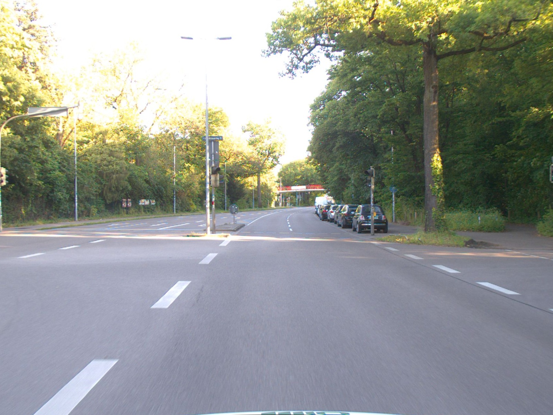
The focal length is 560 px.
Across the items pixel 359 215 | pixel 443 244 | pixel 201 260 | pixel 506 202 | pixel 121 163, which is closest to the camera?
pixel 201 260

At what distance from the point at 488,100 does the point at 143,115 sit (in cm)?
4129

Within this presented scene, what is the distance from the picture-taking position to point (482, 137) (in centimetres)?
4252

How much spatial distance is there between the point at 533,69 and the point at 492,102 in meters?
15.0

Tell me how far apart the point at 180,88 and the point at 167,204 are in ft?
48.5

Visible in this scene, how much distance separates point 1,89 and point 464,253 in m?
25.6

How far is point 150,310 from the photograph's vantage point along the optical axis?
8093 mm

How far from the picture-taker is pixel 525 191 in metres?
38.4

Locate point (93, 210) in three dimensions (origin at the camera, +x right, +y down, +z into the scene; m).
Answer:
(-16.05, 0.25, 48.88)

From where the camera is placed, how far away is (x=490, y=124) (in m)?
41.0

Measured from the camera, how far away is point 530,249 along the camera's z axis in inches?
714

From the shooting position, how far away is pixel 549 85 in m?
24.5

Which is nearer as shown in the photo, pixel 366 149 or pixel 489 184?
pixel 489 184

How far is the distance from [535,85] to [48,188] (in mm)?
31687

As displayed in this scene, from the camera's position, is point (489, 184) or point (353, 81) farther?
point (489, 184)

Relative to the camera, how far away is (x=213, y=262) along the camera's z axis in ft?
47.2

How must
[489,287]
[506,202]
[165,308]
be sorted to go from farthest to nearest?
[506,202]
[489,287]
[165,308]

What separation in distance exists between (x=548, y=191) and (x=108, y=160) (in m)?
33.9

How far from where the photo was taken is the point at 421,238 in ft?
72.4

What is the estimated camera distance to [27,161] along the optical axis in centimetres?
3474

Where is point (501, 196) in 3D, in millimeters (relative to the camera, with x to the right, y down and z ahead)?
(17946, -847, 44492)

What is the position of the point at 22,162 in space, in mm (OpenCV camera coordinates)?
(-15229, -2551, 33460)
